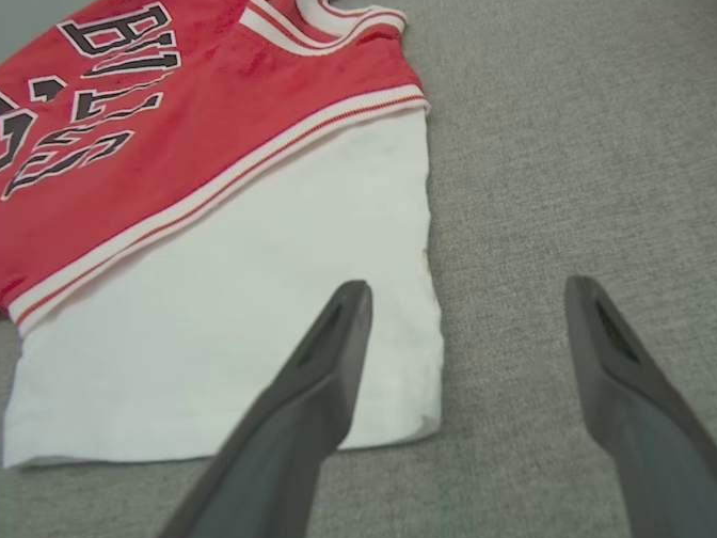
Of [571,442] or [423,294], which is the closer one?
[571,442]

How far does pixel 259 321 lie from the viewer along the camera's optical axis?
166 millimetres

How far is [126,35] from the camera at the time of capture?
0.343 metres

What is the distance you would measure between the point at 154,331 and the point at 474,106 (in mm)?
137

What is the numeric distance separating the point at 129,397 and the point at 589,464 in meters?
0.131

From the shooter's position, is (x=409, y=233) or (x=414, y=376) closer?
(x=414, y=376)

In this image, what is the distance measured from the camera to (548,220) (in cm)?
15.1

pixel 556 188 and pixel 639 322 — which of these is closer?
pixel 639 322

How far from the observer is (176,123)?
0.254 metres

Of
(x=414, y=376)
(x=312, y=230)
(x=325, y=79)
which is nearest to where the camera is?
(x=414, y=376)

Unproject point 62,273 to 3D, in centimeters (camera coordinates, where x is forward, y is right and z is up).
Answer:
(20.5, -10.5, -0.2)

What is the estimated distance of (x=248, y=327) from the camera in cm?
16.7

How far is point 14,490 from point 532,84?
0.706 feet

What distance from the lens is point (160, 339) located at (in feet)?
0.577

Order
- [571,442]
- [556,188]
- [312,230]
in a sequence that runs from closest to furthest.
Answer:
[571,442]
[556,188]
[312,230]

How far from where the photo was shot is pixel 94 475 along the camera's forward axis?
0.530ft

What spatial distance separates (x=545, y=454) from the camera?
0.381 ft

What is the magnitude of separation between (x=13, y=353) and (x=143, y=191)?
7.3 cm

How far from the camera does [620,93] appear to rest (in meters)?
0.173

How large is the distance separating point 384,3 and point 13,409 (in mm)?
250

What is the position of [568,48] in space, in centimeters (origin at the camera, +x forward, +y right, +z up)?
(20.0, 8.4, 9.0)

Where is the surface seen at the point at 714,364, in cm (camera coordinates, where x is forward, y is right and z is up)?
(11.1, 8.3, -2.3)

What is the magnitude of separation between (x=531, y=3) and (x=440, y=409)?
19.9 centimetres
